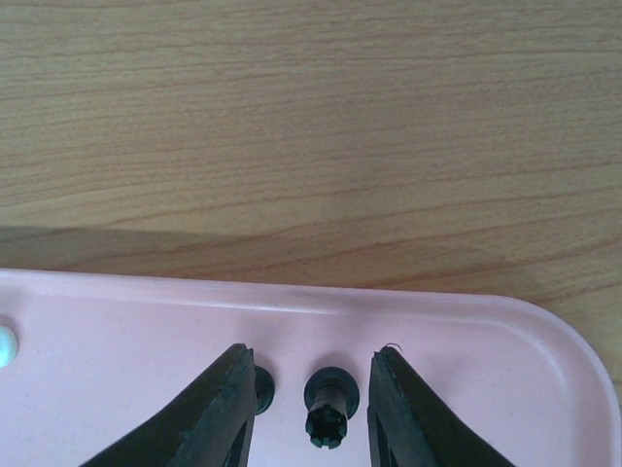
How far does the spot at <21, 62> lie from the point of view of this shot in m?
About 0.148 meters.
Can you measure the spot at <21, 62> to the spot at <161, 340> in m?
About 0.122 meters.
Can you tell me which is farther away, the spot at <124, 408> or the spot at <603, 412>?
The spot at <124, 408>.
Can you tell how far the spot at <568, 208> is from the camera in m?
About 0.122 meters.
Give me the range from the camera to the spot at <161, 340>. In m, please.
About 0.131 meters.
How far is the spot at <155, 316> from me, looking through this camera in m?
About 0.132 meters.
